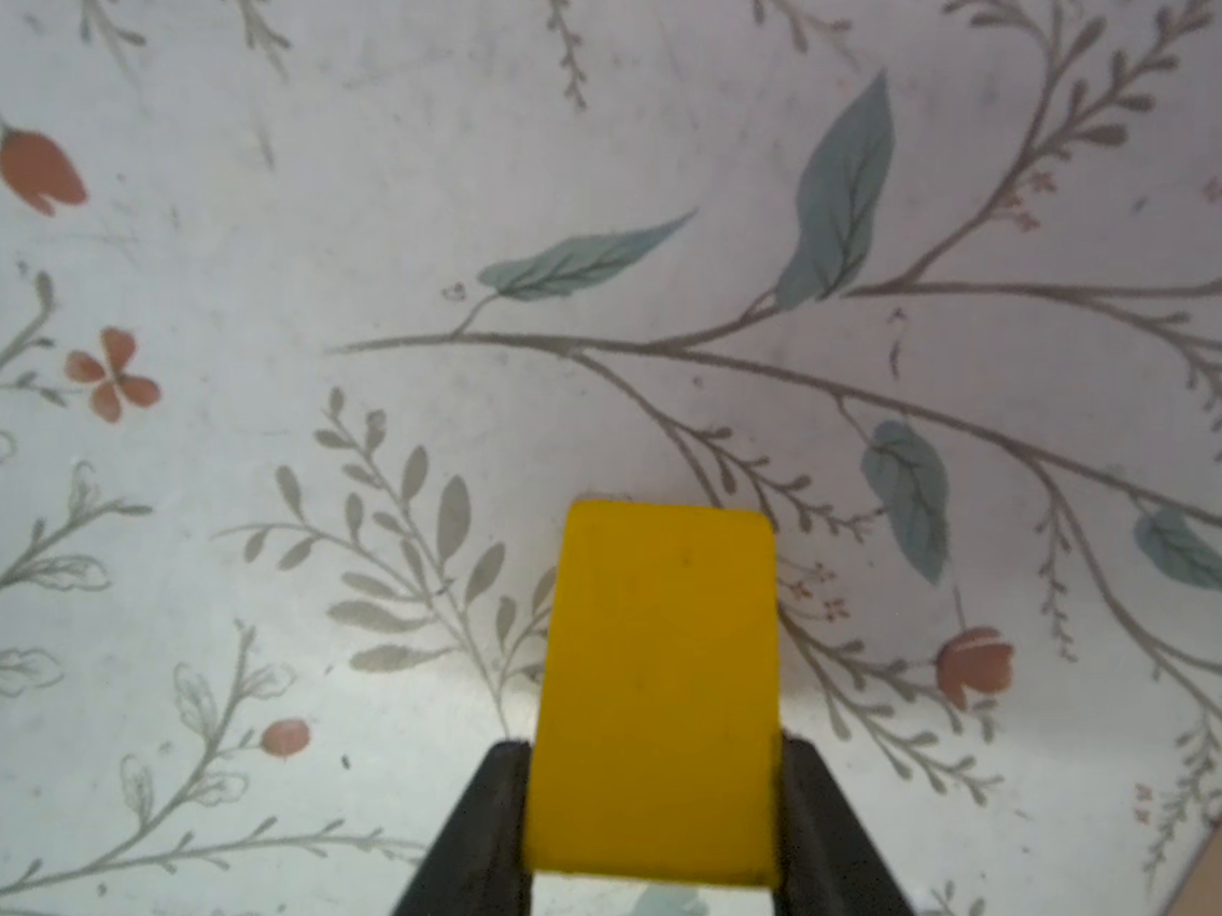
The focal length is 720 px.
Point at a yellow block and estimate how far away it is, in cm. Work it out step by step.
Position in the image: (656, 757)
Endpoints: (542, 685), (778, 700)
Size in pixels = sqrt((778 - 542)^2 + (700 - 685)^2) = 236 px
Real size ≈ 2.9 cm
Depth = focal length * real size / size in pixels = 720 * 2.9 / 236 = 8.8 cm
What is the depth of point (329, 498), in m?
0.10
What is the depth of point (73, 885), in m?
0.12
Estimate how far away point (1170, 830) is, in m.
0.11
